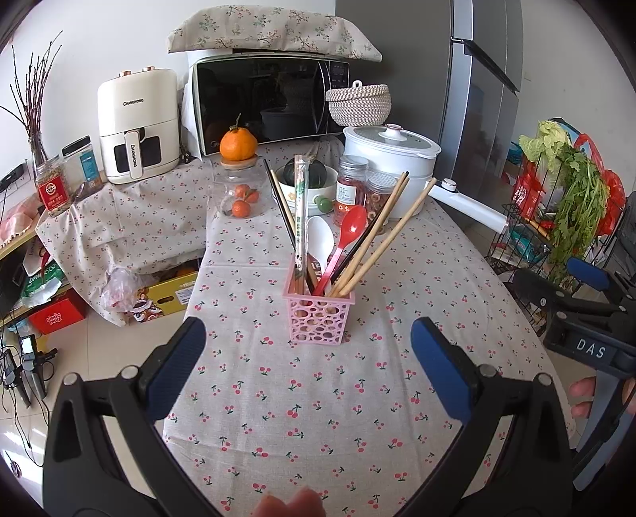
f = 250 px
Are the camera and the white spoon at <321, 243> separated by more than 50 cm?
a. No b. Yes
a. No
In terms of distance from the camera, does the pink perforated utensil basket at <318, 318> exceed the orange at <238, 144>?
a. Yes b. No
b. No
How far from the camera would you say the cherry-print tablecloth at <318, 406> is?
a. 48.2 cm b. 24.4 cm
b. 24.4 cm
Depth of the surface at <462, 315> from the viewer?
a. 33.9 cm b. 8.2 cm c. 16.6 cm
a. 33.9 cm
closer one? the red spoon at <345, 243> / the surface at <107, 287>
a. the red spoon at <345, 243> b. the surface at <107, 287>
a. the red spoon at <345, 243>
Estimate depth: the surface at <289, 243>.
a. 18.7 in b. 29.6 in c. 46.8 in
a. 18.7 in
